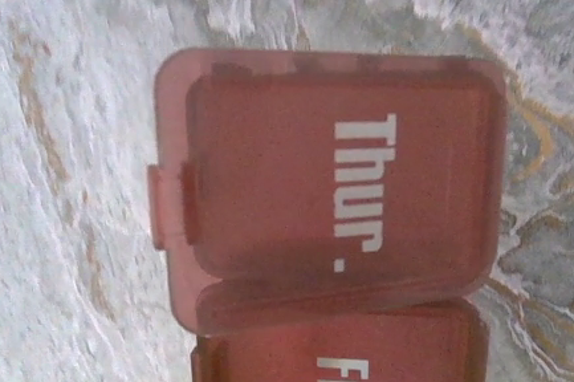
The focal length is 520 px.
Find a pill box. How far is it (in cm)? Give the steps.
Pixel: (322, 185)
Edge pixels: (149, 190), (499, 200)
Apparent span = sqrt((499 - 149)**2 + (200 - 190)**2) = 350 px
True span ~ 4.4 cm
Distance from the camera = focal length * true span / apparent span = 520 * 4.4 / 350 = 6.5 cm
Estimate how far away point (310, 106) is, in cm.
6.1
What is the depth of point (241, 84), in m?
0.062
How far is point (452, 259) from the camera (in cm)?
6.3
